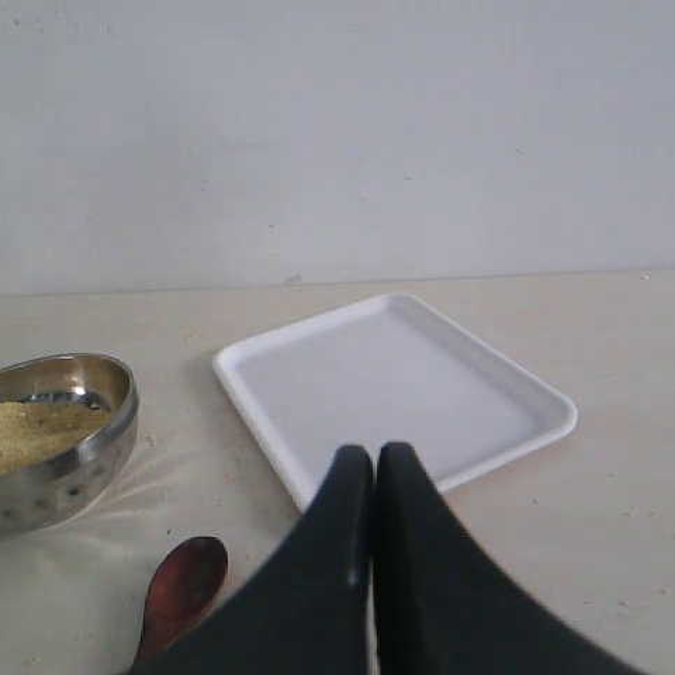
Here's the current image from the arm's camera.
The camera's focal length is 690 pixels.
[INFO] tool-frame up/down offset to the spoon (inches; use signs: + is up): -7.8
[INFO] forward distance from the jaw tips along the approach axis to the millet bowl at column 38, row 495 (inches): 9.4
[INFO] L/R of the spoon w.r.t. gripper: left
[INFO] the millet bowl left or right of hand: left
